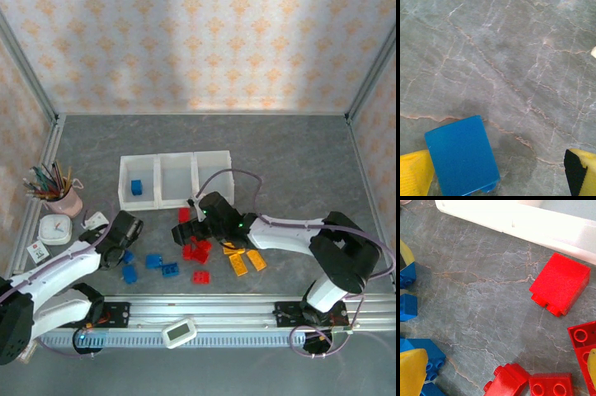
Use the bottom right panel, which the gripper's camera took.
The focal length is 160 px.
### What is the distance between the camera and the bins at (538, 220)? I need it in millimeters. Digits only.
131

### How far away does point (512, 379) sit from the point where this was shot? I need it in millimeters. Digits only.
121

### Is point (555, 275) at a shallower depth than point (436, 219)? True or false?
True

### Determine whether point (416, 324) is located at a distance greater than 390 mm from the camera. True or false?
False

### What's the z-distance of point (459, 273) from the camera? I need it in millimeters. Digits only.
217

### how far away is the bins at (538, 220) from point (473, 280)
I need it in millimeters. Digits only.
106

